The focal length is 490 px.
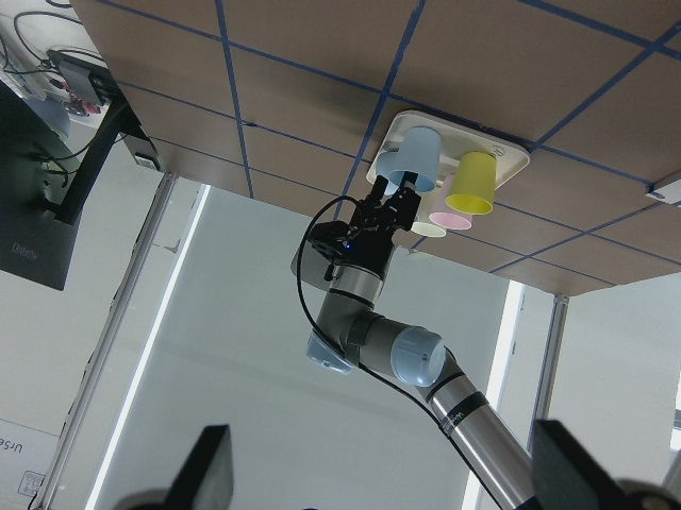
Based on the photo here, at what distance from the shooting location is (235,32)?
67.8 cm

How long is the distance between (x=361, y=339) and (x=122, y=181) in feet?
7.148

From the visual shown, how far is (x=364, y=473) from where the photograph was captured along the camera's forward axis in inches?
90.17

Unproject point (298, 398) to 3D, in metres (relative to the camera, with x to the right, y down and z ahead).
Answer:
(-0.209, 0.681, 2.339)

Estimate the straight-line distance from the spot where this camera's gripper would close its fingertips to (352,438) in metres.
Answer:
2.299

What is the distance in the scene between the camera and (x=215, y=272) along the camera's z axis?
2450 millimetres

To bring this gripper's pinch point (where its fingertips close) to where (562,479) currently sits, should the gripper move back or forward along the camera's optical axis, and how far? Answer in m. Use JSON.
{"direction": "back", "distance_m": 0.035}

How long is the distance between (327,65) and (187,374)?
1980 millimetres

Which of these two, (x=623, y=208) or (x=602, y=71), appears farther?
(x=623, y=208)

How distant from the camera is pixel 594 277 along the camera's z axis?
4.037 feet

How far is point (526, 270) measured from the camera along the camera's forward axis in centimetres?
132.7

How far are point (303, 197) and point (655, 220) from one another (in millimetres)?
763

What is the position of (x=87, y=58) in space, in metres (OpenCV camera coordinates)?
(-0.535, -0.413, 1.036)

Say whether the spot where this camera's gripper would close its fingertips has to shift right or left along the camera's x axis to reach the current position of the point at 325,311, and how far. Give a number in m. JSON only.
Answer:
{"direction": "left", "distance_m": 0.037}

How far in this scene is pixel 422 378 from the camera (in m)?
0.628

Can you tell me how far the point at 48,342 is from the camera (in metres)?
2.293

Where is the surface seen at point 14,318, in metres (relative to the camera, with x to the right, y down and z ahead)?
(-1.529, 0.295, 2.294)

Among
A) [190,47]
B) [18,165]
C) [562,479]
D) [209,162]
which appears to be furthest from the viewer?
[209,162]

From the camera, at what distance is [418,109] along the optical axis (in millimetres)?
736

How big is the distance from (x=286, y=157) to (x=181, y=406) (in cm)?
168.6

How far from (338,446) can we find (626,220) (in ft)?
5.871

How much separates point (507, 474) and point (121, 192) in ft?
7.629

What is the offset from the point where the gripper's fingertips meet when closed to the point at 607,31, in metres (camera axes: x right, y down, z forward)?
(0.257, -0.286, 0.341)

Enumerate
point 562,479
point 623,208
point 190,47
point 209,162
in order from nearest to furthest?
1. point 562,479
2. point 190,47
3. point 623,208
4. point 209,162

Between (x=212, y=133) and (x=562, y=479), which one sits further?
(x=212, y=133)

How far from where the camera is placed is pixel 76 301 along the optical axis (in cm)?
234.4

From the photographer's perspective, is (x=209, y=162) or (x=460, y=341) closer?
(x=209, y=162)
